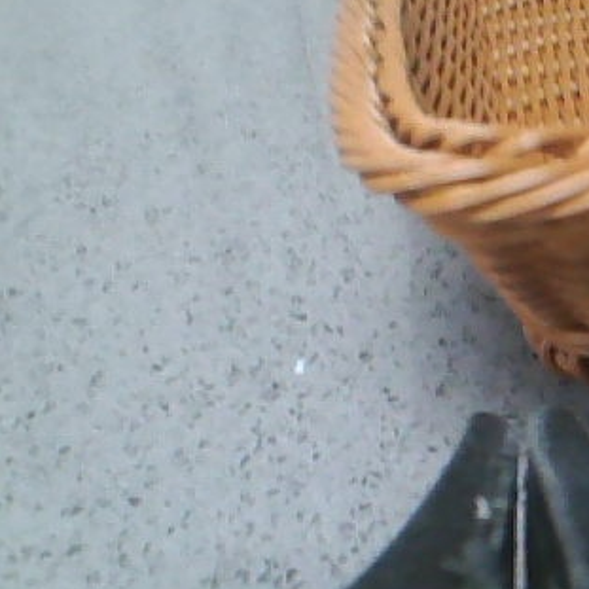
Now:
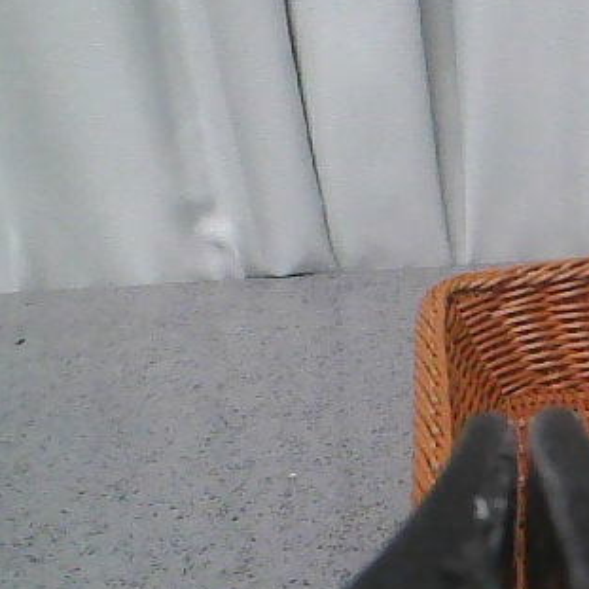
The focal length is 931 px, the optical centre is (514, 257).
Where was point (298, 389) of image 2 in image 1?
out of view
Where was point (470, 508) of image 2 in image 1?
on the gripper
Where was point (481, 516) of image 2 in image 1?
on the gripper
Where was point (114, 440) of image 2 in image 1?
[41, 24]
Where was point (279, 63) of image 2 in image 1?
out of view
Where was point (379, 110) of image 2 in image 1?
out of view
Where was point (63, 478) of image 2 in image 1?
out of view
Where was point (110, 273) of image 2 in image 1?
out of view
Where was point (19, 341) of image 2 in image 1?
out of view
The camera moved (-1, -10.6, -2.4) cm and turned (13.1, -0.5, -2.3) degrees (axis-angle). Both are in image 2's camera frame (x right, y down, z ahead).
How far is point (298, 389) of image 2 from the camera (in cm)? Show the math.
Match in image 1: out of view, so can't triangulate
Depth by eye ≈ 50.9 cm
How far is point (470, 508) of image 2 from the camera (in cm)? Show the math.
Match in image 1: it moves with the camera, so can't triangulate
Depth by eye ≈ 8.4 cm
